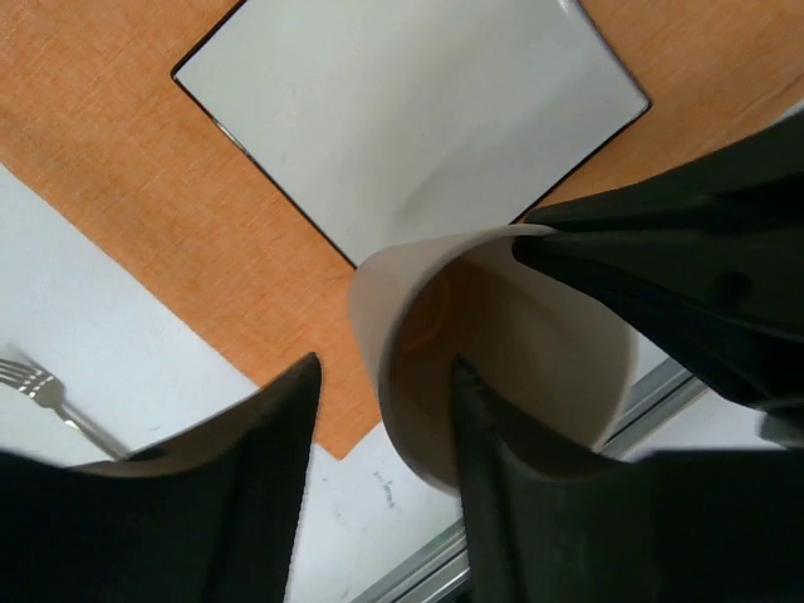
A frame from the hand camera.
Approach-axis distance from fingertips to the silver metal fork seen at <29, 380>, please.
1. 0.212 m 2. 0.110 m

2.

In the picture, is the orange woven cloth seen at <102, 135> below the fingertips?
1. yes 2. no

2.

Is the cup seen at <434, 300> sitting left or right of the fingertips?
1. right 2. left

1.

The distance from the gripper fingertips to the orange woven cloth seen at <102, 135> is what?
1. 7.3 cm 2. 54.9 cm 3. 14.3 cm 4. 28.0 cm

4.

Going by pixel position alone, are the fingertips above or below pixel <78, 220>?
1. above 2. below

2.

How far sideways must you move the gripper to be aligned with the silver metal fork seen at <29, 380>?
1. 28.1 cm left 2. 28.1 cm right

1.

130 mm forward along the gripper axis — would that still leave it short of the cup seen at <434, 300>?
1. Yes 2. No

2.

